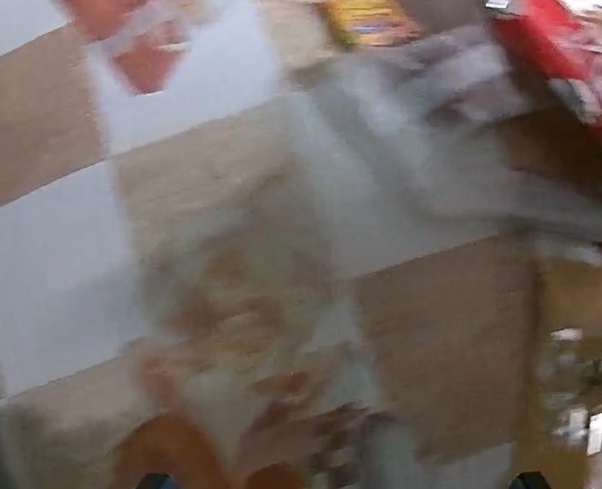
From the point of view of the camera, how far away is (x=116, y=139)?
0.19 metres

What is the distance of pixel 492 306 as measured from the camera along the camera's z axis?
0.17 metres

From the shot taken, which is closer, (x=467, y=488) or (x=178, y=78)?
(x=467, y=488)

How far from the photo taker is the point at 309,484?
0.17m

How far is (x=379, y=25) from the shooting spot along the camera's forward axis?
0.19 meters

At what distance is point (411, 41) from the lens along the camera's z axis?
19.0cm

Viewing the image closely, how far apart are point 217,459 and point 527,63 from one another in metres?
0.18

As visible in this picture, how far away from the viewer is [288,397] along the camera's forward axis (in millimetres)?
173

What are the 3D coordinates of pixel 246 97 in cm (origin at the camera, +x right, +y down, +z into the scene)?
(-2.0, -5.4, 19.1)

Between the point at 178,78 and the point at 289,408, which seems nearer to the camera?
the point at 289,408

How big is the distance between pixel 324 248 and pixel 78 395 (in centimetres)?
10.3

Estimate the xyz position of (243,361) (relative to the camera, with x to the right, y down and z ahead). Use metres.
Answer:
(-0.019, 0.039, 0.176)

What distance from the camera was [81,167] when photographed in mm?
192

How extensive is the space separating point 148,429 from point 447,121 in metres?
0.15

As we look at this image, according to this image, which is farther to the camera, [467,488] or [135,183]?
[135,183]

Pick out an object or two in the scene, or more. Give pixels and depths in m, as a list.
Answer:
- red packets (564, 52): 0.172 m
- yellow packet (574, 358): 0.169 m

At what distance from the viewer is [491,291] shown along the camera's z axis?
6.86 inches

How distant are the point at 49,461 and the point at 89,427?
0.02 meters
